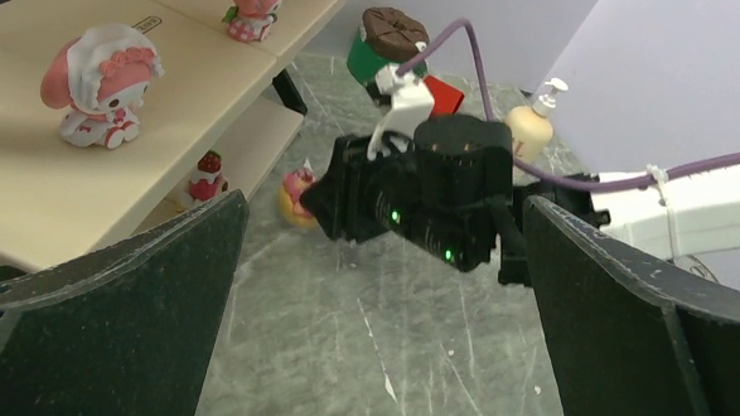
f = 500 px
the held toy at (x=294, y=194) distance to camera: 54 cm
sideways alignment to the held toy at (x=294, y=194): 11 cm to the left
